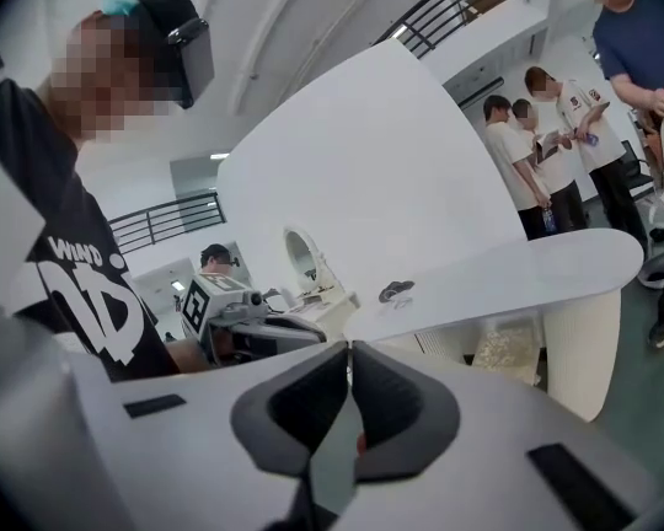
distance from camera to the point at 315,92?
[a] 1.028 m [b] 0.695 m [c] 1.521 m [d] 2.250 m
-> a
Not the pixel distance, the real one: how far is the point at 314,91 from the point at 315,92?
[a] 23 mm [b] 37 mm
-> a
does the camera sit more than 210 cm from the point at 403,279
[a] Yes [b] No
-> b
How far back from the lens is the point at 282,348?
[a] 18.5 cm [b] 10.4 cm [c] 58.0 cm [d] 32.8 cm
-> a
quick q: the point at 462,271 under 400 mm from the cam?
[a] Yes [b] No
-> b
